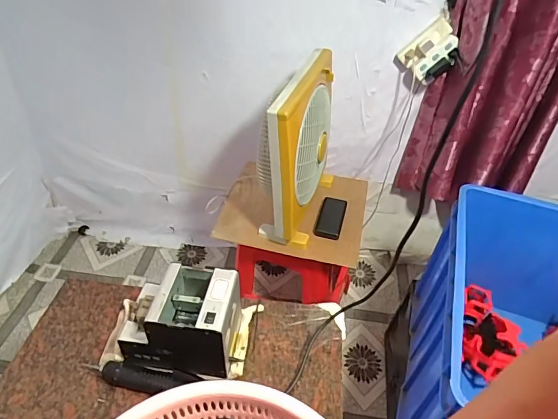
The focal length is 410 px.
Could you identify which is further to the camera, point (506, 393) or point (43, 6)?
point (43, 6)

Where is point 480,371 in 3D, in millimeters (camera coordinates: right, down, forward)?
(497, 398, 1006)

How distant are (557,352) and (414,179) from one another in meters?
1.154

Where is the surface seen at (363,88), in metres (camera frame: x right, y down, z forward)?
(0.289, -0.414, 1.396)

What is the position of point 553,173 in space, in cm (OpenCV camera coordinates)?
(103.8, -13.7, 154.5)

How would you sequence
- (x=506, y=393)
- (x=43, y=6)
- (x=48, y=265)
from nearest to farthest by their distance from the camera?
(x=506, y=393) < (x=43, y=6) < (x=48, y=265)

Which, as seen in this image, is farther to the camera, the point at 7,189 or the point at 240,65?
the point at 7,189

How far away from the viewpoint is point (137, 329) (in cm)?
69.0

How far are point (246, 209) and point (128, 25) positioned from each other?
2.180 feet

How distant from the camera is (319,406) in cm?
68.5

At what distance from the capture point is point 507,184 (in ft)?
4.651

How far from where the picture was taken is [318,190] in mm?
1336

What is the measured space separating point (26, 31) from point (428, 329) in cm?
146.6

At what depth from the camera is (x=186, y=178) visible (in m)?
1.680

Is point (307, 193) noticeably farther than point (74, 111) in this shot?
No

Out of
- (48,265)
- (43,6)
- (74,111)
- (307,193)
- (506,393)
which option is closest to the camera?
(506,393)

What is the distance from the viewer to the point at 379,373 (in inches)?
56.52

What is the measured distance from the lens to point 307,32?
1.263 metres

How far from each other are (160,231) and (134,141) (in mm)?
441

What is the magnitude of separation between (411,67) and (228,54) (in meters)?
0.591

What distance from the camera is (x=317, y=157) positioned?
109.4 cm

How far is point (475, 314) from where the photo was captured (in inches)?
45.50

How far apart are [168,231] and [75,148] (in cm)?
50.5
